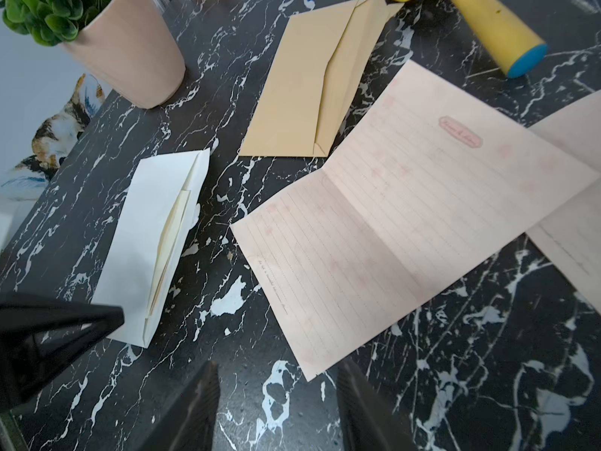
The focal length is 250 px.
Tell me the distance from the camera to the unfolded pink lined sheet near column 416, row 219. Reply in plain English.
It's about 19.8 cm away.
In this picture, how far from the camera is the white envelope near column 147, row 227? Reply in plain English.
Approximately 28.7 cm.
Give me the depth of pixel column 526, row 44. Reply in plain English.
Around 20.2 cm.
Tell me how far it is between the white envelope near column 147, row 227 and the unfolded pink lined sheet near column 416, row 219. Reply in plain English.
roughly 28.4 cm
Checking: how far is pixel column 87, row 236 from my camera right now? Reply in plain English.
It's 32.2 cm away.
